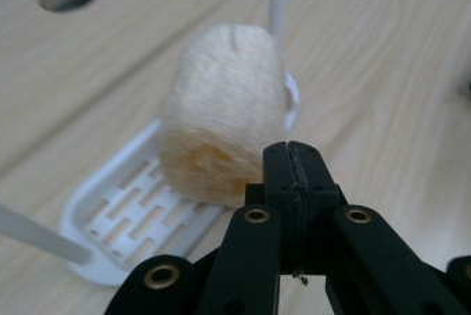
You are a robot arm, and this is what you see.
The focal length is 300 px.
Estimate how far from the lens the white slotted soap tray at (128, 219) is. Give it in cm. 17 centimetres
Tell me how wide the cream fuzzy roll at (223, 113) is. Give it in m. 0.06 metres
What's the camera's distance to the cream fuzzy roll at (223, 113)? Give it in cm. 14 centimetres
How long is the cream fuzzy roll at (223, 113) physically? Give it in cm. 10 centimetres
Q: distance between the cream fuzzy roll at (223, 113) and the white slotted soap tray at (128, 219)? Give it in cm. 9 centimetres
